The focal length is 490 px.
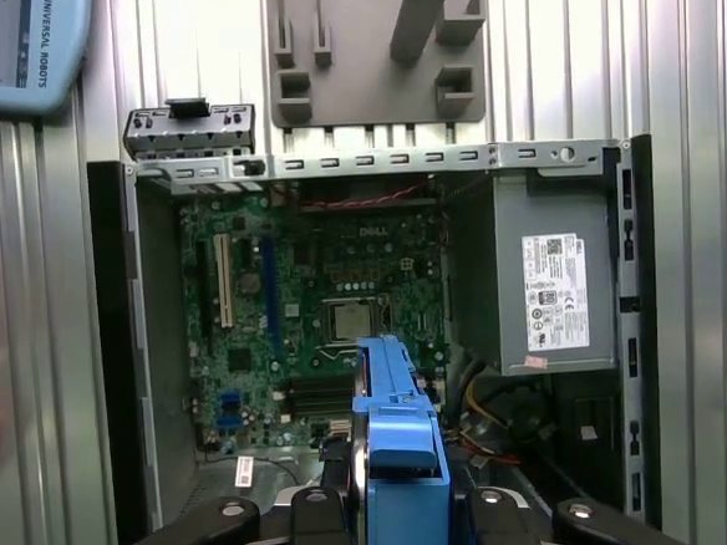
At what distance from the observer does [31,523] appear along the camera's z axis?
477 mm

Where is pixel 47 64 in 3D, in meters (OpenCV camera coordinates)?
(-0.279, -0.184, 0.428)

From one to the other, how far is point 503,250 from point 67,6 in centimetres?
42.7

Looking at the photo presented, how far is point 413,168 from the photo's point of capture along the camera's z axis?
0.31 meters

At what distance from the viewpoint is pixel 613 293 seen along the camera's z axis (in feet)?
1.09

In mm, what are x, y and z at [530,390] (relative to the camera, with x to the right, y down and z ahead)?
(165, 116, 485)

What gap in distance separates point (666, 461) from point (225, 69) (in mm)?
596

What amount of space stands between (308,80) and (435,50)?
0.426 ft

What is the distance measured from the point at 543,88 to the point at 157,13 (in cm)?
38.3

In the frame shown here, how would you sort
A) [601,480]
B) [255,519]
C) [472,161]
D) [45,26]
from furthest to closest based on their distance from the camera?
[45,26]
[601,480]
[472,161]
[255,519]

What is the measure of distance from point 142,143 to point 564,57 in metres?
0.40

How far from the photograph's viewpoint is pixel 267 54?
47.2cm

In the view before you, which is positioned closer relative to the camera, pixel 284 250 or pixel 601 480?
pixel 601 480

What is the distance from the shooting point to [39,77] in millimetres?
428

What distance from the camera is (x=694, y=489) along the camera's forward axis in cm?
51.0

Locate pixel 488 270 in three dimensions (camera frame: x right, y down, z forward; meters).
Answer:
(0.088, -0.001, 0.349)

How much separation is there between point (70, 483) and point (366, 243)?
0.38m

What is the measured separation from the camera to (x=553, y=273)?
1.089 ft

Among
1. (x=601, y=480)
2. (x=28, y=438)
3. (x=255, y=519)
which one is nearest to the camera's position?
(x=255, y=519)

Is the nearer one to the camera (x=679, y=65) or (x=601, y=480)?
(x=601, y=480)

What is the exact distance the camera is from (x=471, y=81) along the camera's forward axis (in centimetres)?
44.2

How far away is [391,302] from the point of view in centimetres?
46.8

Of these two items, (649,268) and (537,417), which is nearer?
(649,268)
